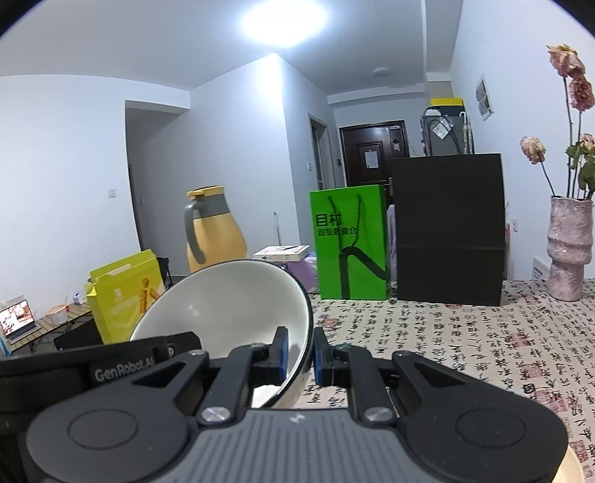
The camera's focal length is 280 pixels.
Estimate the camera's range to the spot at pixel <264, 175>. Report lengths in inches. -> 121.1 inches
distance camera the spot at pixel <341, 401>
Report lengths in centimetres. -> 35.4 centimetres
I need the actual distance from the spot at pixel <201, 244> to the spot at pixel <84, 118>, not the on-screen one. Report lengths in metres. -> 2.788 metres
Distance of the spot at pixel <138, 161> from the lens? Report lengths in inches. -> 149.2 inches
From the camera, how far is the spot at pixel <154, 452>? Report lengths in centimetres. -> 4.1 centimetres
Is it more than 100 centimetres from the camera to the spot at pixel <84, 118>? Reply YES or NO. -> YES
